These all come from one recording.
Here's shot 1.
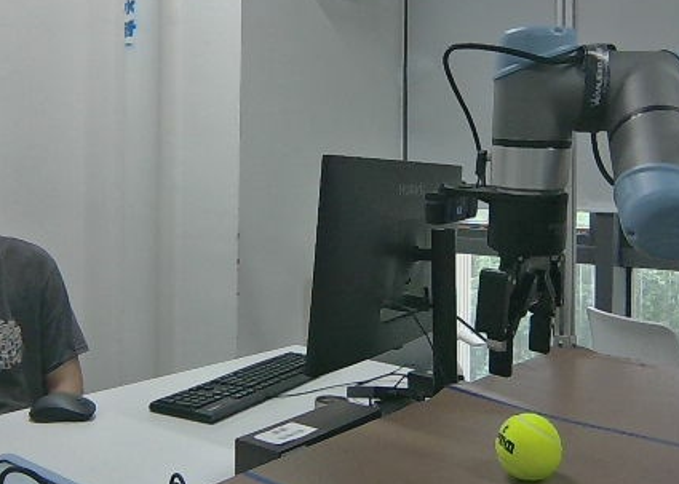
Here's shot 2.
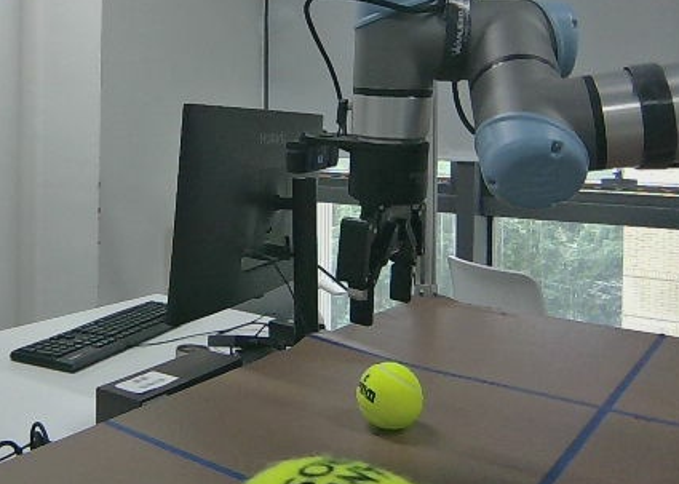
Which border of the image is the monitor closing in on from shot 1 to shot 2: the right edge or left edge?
left edge
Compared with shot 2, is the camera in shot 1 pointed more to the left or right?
left
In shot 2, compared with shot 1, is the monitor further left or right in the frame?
left
